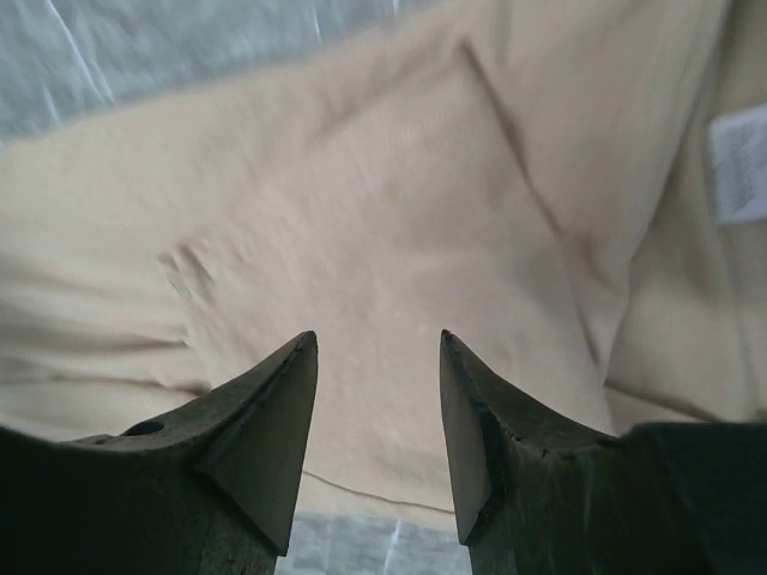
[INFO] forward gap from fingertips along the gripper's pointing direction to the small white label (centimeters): 4.1
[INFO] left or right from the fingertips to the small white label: right
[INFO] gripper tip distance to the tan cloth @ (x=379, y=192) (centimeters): 6.9
